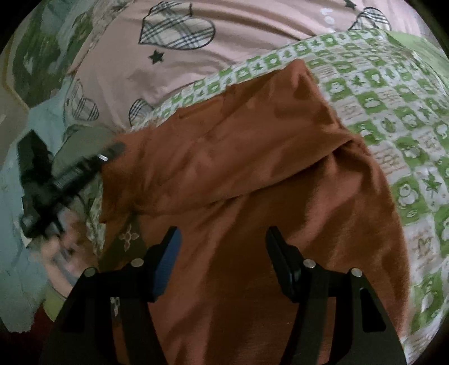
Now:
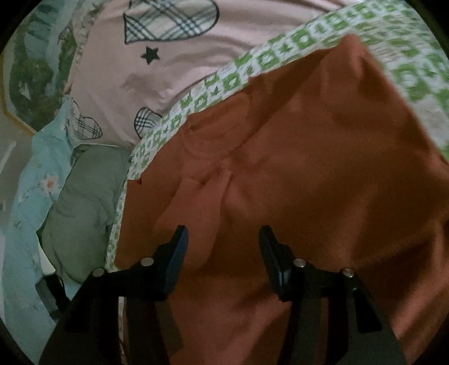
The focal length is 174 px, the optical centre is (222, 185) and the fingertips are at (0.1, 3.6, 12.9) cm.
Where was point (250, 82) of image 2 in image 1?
[227, 89]
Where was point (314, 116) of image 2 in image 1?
[261, 111]
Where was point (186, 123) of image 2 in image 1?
[174, 114]
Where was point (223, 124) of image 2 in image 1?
[202, 115]
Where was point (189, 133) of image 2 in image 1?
[176, 120]
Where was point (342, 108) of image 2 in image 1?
[280, 106]
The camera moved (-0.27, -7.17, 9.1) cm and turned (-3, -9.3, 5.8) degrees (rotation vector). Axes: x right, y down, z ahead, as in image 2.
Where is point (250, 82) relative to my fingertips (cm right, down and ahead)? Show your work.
In image 1: (227, 89)
Lens distortion: too large to triangulate
Depth by eye ≈ 23.0 cm
Right of the camera ≈ 4.3 cm
Down from the camera ≈ -15.7 cm
From the fingertips = (right, down, depth) - fingertips = (4.3, -15.7, 23.0) - (0.1, 3.6, 12.9) = (4.2, -19.3, 10.1) cm
Would closing now pinch that exact spot? no
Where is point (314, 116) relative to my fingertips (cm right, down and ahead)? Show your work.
In image 1: (261, 111)
Lens distortion: too large to triangulate
Depth by eye ≈ 14.9 cm
Right of the camera ≈ 9.3 cm
Down from the camera ≈ -7.0 cm
From the fingertips = (right, down, depth) - fingertips = (9.3, -7.0, 14.9) - (0.1, 3.6, 12.9) = (9.2, -10.6, 2.0) cm
Would closing now pinch that exact spot? no
